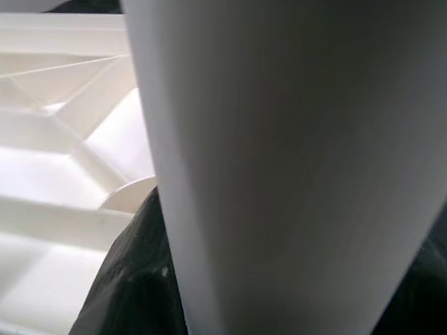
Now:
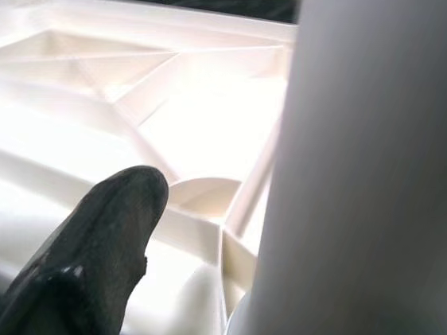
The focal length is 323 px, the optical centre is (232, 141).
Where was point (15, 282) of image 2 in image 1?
on the gripper
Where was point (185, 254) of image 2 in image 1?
hidden
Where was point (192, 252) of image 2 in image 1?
hidden
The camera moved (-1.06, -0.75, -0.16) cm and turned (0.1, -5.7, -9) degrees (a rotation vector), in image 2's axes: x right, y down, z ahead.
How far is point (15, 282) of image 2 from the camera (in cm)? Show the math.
Same point in image 1: it moves with the camera, so can't triangulate
Depth ≈ 6.0 cm
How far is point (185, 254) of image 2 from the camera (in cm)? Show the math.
Same point in image 1: hidden, so can't triangulate
Depth ≈ 12.6 cm
